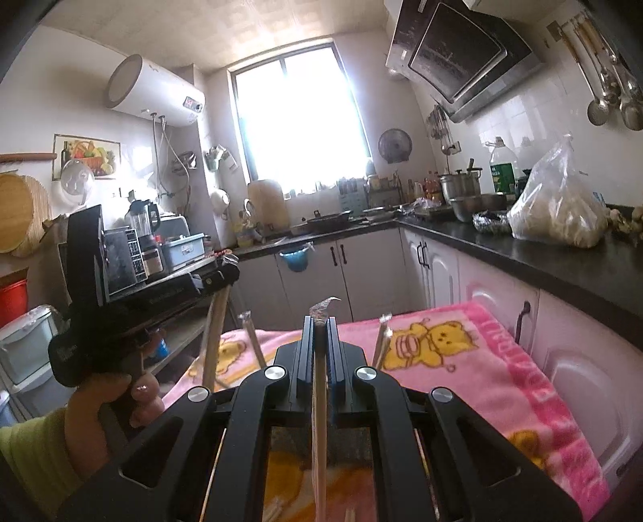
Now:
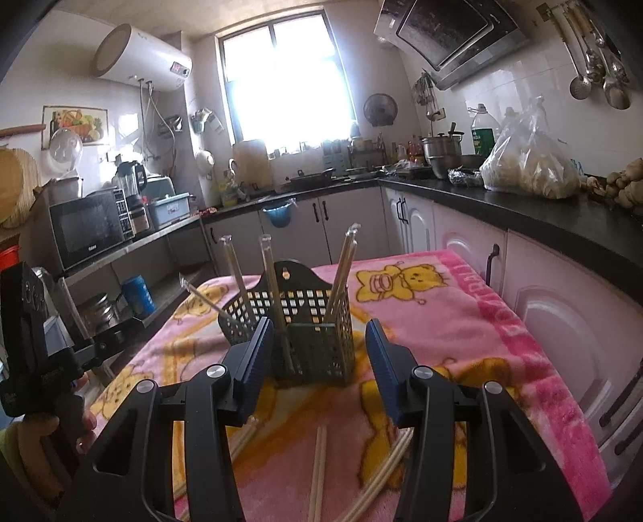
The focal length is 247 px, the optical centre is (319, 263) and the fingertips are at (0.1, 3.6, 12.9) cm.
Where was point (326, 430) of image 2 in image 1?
[354, 513]
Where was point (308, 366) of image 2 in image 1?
[335, 444]
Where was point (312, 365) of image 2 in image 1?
[339, 444]
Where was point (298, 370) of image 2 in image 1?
[324, 448]
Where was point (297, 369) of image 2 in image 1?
[323, 447]
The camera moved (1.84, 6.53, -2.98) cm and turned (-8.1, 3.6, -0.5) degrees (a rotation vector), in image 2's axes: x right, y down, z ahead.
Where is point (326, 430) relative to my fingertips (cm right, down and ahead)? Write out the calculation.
Match in image 1: (354, 513)
Lens distortion: too large to triangulate
Depth by eye ≈ 24.1 cm
Right of the camera ≈ 0.8 cm
Down from the camera ≈ 19.6 cm
Offset = (right, down, depth) - fingertips = (0.8, 19.6, 24.1) - (0.1, 3.6, 12.9) = (0.7, 16.0, 11.2) cm
Between the fingers? no
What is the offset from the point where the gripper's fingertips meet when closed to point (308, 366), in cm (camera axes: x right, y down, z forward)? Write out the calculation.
Match in image 1: (335, 444)
Lens distortion: too large to triangulate
Depth by eye ≈ 31.0 cm
Right of the camera ≈ -1.4 cm
Down from the camera ≈ 13.6 cm
Offset = (right, down, depth) - fingertips = (-1.4, 13.6, 31.0) - (0.1, 3.6, 12.9) = (-1.5, 10.0, 18.1) cm
Between the fingers? no
